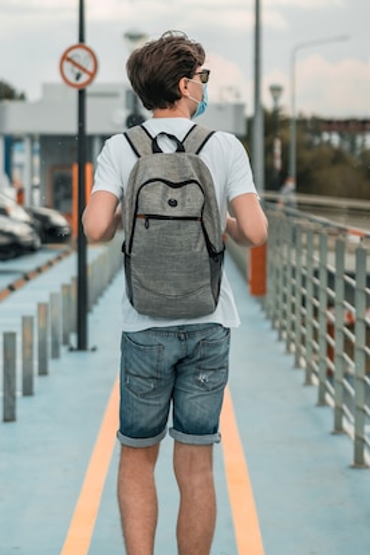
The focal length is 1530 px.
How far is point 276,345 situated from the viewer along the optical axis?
600 inches

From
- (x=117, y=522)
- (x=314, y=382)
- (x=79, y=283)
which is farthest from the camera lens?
(x=79, y=283)

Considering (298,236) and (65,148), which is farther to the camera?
(65,148)

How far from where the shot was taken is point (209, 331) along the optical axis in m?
4.70

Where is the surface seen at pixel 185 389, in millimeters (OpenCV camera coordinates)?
(2, 348, 4754)

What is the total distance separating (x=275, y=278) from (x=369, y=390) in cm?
1180

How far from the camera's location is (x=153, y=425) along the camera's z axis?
4.81 meters

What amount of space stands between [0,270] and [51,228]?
26.3 ft

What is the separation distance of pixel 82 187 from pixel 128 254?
32.1ft

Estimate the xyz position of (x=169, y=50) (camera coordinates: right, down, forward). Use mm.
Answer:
(-47, -698, 4675)

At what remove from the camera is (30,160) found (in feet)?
170

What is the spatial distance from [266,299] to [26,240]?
9.89 m

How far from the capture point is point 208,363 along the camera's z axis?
15.5 feet

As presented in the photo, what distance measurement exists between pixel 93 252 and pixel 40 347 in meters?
22.6

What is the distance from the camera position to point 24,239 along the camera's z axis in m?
27.6

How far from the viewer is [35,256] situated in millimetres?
33170

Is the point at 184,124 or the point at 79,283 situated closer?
the point at 184,124

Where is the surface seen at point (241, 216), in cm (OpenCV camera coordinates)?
(17, -19, 468)

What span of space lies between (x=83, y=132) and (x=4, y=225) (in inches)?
525

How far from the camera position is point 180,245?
4.56m

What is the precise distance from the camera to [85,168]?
14338 millimetres

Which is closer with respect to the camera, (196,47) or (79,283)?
(196,47)

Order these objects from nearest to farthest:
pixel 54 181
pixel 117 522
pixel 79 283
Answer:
pixel 117 522 → pixel 79 283 → pixel 54 181
